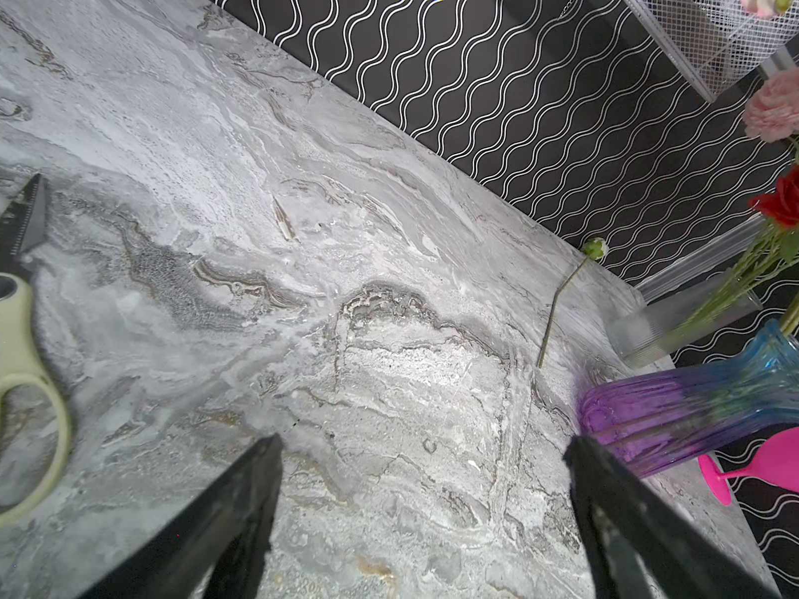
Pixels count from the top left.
**To get the vase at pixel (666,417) out of the picture by the shortest sideways route, do I slide it left or right?**
right

**Would you need to subtract from the vase's x-coordinate to reach the centre's x?**
yes

